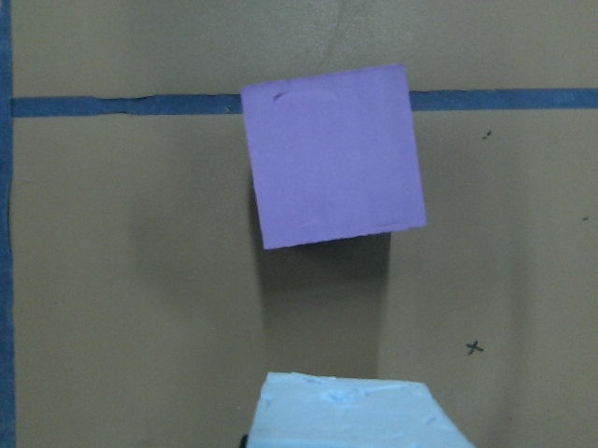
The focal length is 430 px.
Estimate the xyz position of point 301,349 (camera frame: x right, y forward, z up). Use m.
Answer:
(0.001, 0.216, -0.063)

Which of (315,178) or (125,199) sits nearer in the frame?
(315,178)

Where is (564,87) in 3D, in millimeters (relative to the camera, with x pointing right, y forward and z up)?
(131, 214, 67)

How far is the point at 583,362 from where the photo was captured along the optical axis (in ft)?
0.709

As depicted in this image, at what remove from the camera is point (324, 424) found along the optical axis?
0.122 metres

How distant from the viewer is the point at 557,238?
8.46 inches

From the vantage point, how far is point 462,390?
216 mm

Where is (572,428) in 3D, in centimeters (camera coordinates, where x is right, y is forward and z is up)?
(13.7, 21.7, -10.4)

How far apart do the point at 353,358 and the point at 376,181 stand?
0.337ft

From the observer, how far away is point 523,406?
21.6 centimetres

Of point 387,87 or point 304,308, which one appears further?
point 304,308

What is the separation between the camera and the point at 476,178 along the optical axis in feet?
0.703

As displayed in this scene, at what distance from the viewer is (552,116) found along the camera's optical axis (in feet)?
0.702

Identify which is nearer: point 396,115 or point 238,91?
point 396,115

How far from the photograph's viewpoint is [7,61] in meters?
0.213

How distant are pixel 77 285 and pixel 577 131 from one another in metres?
0.260

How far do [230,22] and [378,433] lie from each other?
7.51 inches

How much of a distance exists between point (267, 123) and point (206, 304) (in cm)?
10.3

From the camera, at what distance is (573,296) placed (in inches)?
8.48

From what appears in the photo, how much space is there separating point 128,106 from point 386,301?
16.0 cm

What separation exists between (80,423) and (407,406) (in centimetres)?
17.0
